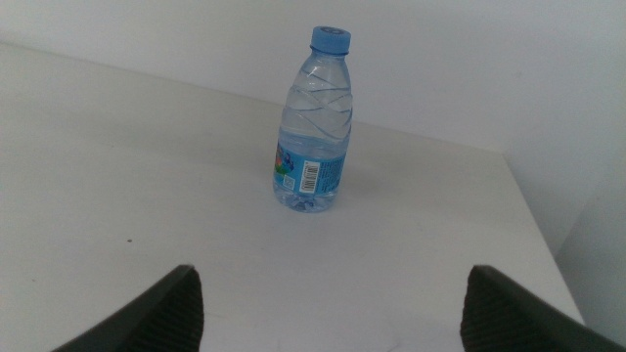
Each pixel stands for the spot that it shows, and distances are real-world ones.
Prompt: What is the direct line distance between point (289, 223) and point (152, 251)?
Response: ~12.1 centimetres.

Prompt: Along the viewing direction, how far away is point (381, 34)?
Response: ~57.5 centimetres.

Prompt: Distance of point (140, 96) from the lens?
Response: ~58.7 centimetres.

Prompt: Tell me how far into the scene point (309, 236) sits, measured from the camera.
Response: ~39.1 centimetres.

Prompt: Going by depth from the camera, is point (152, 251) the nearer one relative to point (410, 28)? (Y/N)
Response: Y.

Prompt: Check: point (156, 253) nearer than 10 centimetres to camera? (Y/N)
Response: N.

